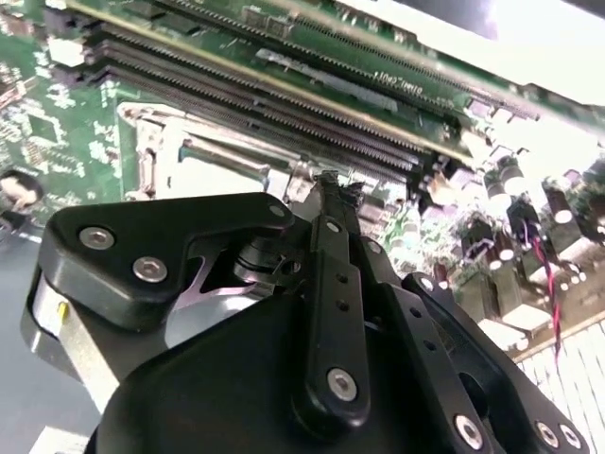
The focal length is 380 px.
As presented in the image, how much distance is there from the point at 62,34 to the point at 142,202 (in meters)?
0.084

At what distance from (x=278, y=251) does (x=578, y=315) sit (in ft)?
0.440

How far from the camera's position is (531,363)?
175 millimetres

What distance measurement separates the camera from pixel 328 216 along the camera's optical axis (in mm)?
133

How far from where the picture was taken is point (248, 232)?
0.339 ft

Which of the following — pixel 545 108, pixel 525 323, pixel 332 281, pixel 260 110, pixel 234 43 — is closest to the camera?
pixel 545 108

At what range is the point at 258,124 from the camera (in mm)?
152

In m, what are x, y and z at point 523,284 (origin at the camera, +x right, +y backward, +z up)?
(0.102, -0.171, -0.027)

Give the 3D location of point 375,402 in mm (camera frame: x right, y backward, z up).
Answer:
(14, -70, -33)

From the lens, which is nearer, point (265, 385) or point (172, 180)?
point (265, 385)

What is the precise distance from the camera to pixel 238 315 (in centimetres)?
7.7

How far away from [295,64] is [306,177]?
5.6 centimetres

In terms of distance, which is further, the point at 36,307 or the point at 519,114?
the point at 519,114

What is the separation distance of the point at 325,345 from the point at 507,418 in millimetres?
48

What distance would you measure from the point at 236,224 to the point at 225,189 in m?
0.083

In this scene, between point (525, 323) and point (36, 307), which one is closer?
point (36, 307)

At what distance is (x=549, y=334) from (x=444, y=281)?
50 millimetres

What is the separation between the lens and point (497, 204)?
0.153 m

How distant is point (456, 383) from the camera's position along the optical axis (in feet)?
0.243

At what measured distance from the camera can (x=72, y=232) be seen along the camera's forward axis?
7.1 centimetres

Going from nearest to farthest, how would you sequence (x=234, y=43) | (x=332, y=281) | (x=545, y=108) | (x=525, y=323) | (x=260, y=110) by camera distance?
1. (x=545, y=108)
2. (x=332, y=281)
3. (x=234, y=43)
4. (x=260, y=110)
5. (x=525, y=323)

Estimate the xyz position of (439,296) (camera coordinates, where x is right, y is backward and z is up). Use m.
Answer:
(0.043, -0.115, -0.022)

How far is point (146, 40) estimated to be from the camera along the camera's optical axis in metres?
0.137
